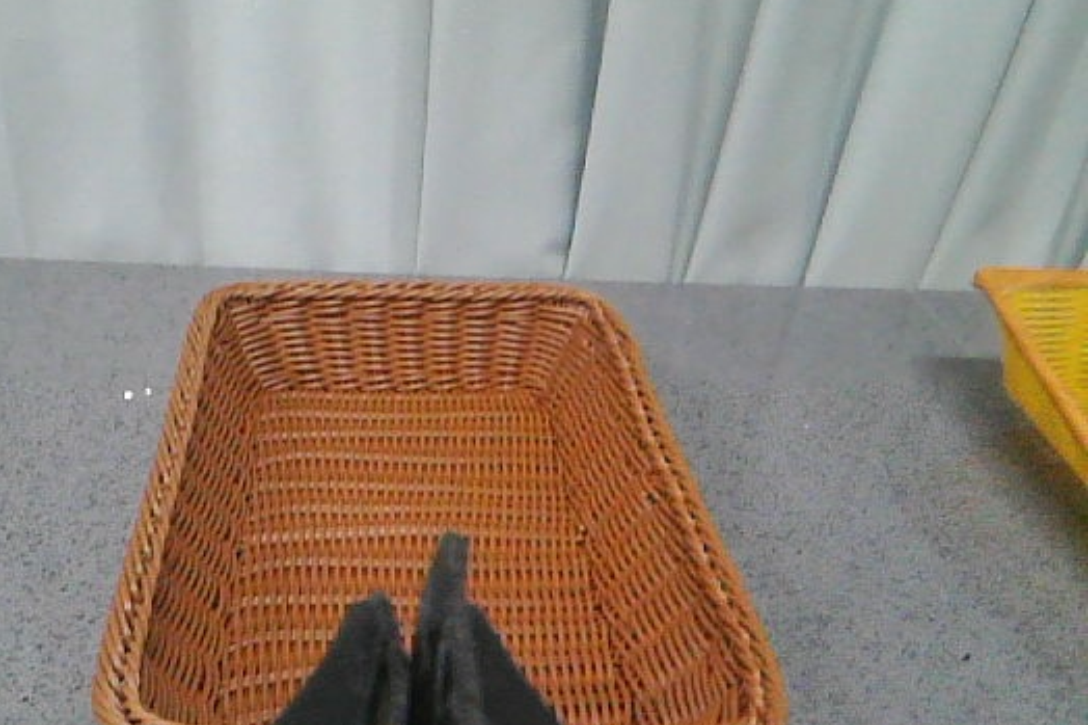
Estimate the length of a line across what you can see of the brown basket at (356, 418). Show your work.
Physical size ≈ 24.2 cm
Opposite edges: (138, 526), (713, 526)
Size in pixels = 713 - 138 = 575 px
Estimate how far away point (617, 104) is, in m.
0.70
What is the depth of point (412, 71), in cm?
67.9
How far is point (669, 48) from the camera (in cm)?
68.0
